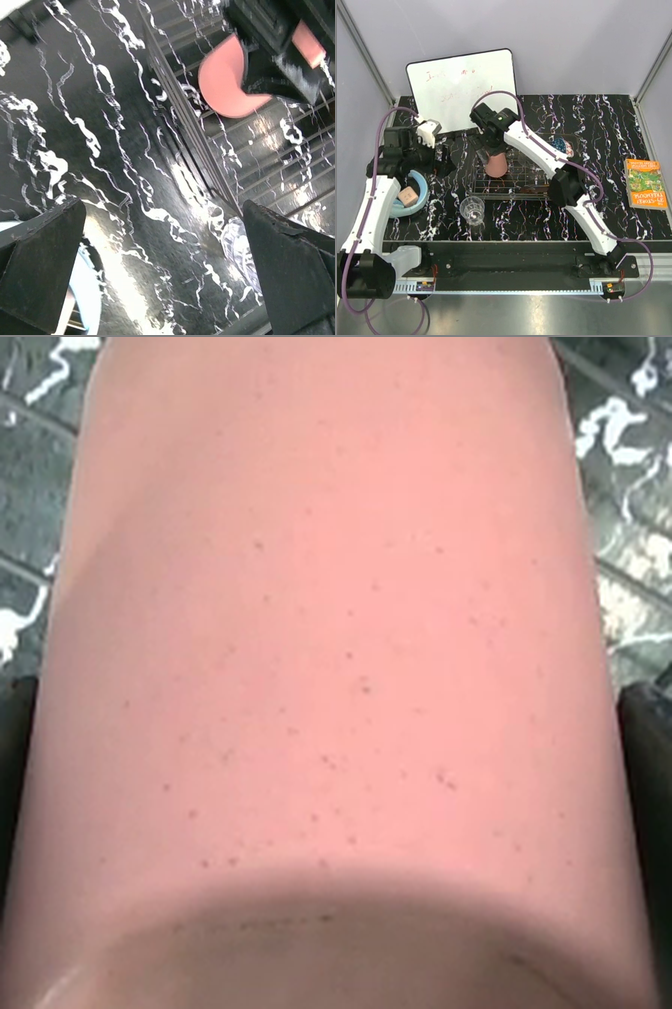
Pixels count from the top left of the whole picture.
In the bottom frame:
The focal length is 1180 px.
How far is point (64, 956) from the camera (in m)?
0.093
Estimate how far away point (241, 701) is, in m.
0.103
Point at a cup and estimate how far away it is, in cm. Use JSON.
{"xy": [331, 713], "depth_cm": 10.1}
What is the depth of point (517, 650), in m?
0.114
